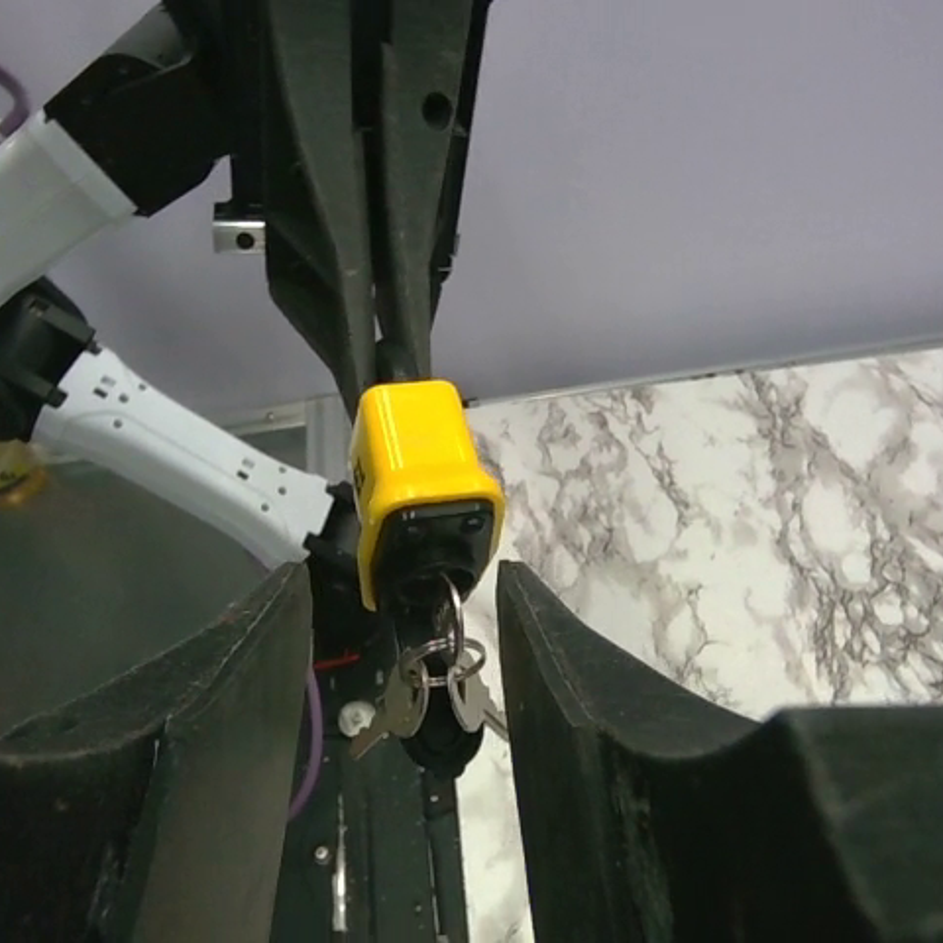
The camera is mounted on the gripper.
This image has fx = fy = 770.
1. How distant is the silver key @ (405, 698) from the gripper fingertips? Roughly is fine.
about 0.04 m
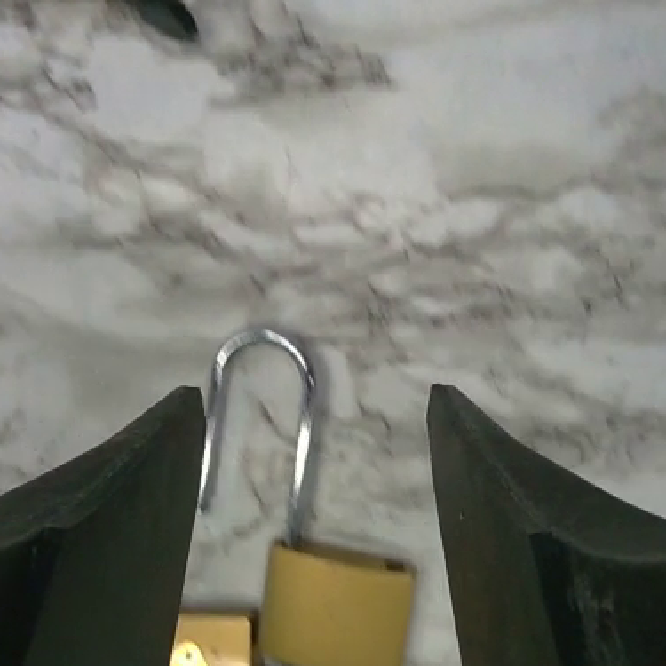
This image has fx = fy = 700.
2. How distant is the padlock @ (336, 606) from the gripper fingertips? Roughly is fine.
about 0.14 m
